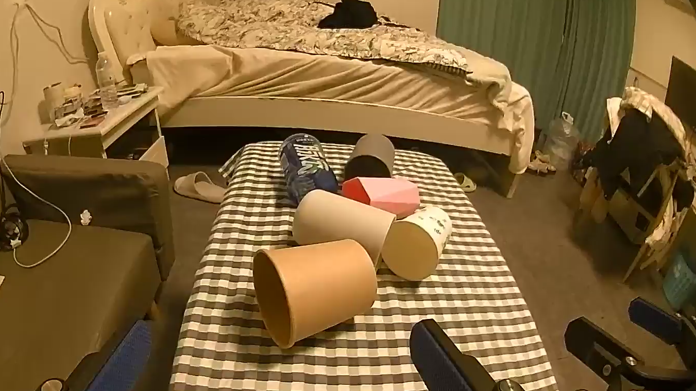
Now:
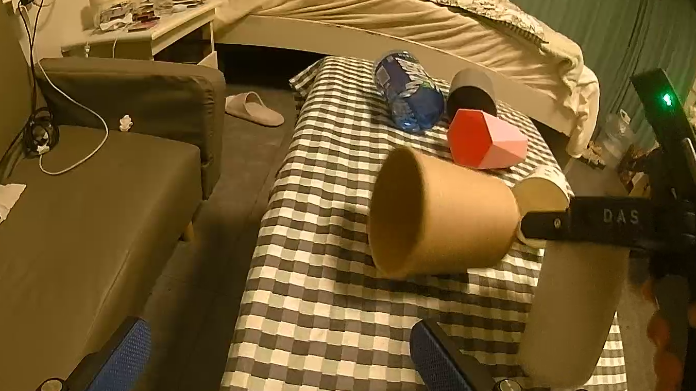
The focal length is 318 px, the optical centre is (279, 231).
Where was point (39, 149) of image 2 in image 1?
[12, 243]
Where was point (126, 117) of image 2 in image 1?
[86, 211]
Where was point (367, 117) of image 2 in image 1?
[273, 202]
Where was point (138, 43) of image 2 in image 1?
[90, 139]
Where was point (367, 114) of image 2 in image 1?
[272, 200]
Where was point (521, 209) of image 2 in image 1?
[404, 260]
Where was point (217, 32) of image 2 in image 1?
[162, 117]
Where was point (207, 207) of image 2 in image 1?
[167, 287]
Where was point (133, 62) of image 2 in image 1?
[86, 160]
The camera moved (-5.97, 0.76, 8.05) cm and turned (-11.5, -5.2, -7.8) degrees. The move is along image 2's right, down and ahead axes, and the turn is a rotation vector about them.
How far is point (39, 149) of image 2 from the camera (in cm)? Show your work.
Same point in image 1: (12, 243)
Lens distortion: too large to triangulate
Estimated depth ≈ 58.3 cm
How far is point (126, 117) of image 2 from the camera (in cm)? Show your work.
Same point in image 1: (86, 211)
Lens distortion: too large to triangulate
Estimated depth ≈ 64.2 cm
